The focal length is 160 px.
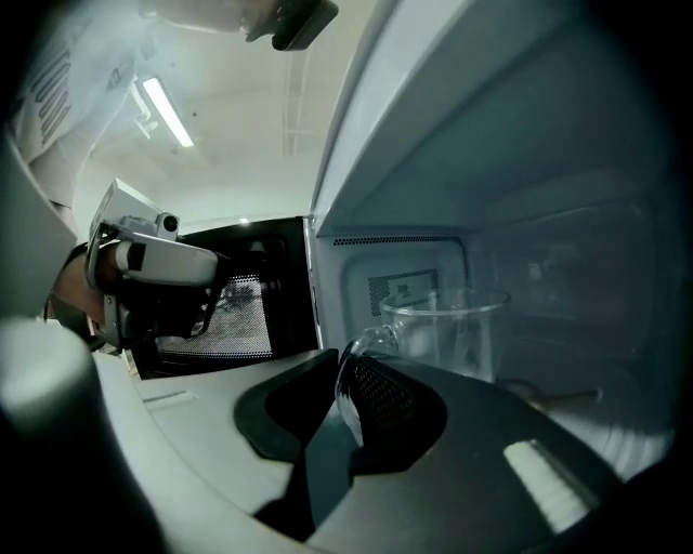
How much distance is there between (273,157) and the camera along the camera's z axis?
273.5 cm

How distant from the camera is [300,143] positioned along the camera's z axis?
2.631 meters

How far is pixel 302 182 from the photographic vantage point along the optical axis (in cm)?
296.9

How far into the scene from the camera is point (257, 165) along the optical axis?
267.0 centimetres

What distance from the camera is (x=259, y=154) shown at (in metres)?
2.643

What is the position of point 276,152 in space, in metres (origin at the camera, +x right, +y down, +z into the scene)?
(-1.435, -2.464, 2.716)

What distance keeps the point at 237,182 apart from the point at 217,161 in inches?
27.95

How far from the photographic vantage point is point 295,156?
2.848 meters

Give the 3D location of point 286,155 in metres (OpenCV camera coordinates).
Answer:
(-1.249, -2.419, 2.806)

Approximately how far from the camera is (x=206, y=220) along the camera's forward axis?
250.0 centimetres

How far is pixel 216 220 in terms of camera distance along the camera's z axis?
256.2 cm

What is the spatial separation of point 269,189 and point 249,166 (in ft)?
2.242

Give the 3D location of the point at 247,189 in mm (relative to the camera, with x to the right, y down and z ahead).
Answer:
(-1945, -1629, 2693)

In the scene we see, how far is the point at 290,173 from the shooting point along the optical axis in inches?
113.50
